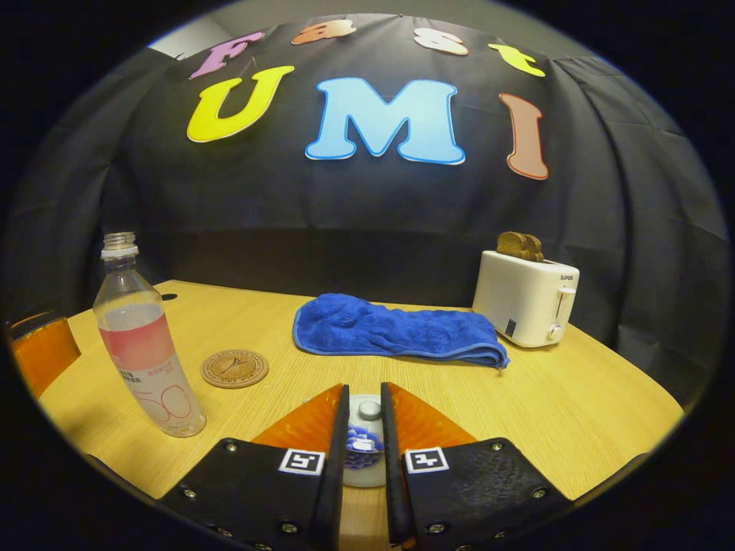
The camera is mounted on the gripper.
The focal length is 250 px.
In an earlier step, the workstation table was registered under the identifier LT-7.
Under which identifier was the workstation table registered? Identifier LT-7
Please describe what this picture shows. A gripper with orange fingers is positioned around a white and blue object on a wooden table that also holds a plastic bottle, a round brown coaster, a blue towel and a white toaster with bread, in front of a black backdrop with colourful letters.
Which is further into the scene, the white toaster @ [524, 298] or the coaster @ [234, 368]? The white toaster.
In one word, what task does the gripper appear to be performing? Grasping
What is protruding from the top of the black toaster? The toaster is white rather than black, and slices of bread protrude from its top.
